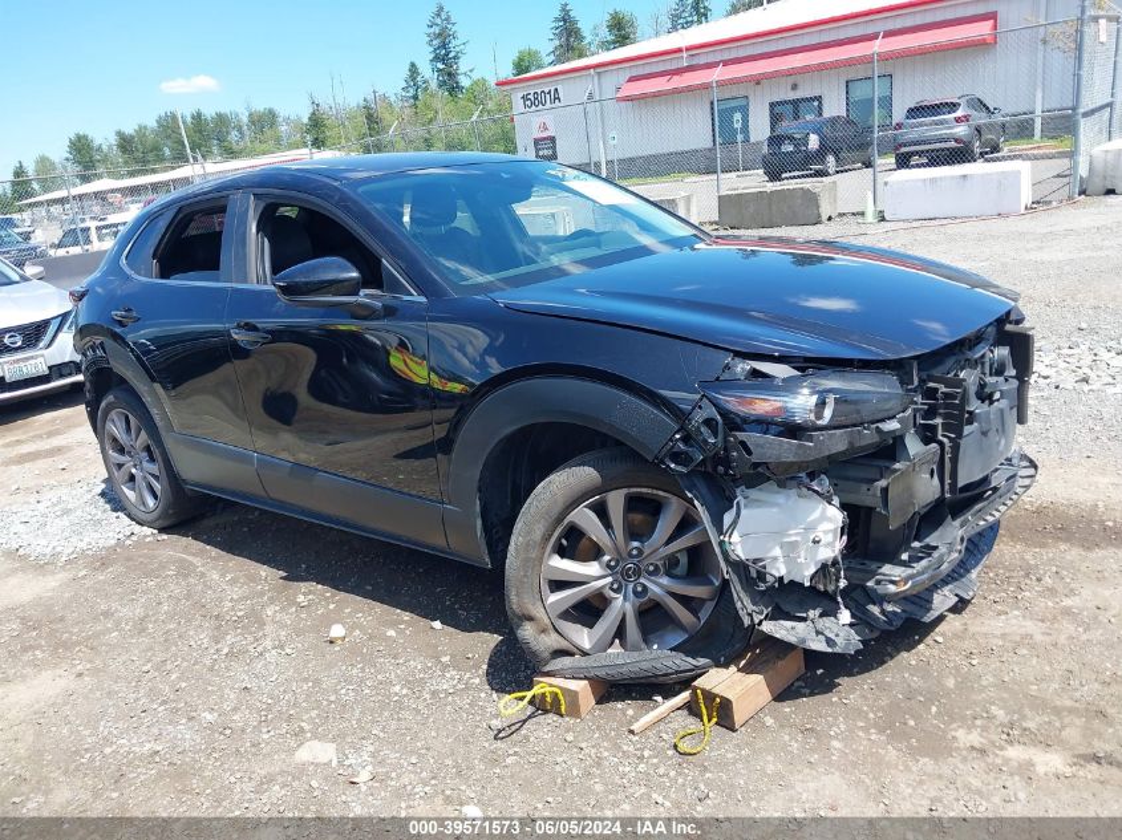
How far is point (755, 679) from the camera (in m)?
3.135
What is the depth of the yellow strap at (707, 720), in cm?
306.8
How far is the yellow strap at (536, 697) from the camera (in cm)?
330.3
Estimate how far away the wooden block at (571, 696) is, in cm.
324.2
